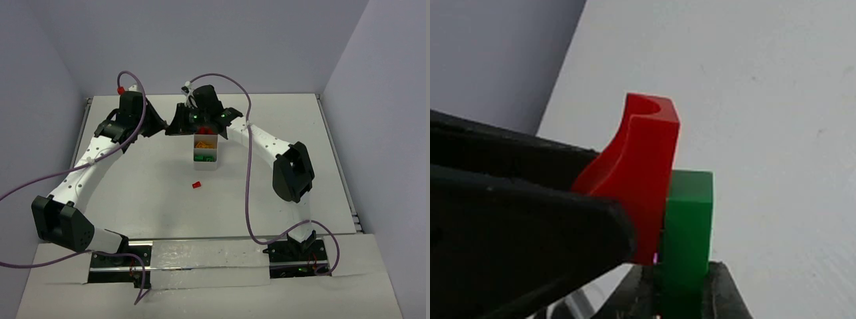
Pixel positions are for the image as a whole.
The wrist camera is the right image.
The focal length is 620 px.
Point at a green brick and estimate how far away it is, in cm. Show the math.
Pixel: (689, 219)
Edge pixels: (659, 247), (709, 252)
Apparent size = √((709 − 659)² + (252 − 247)²) = 50 px
Physical size ≈ 1.1 cm
Distance from the camera = focal length × physical size ÷ apparent size = 620 × 1.1 ÷ 50 = 13.6 cm
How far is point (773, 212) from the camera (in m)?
0.405
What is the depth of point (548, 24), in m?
0.615
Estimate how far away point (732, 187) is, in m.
0.433
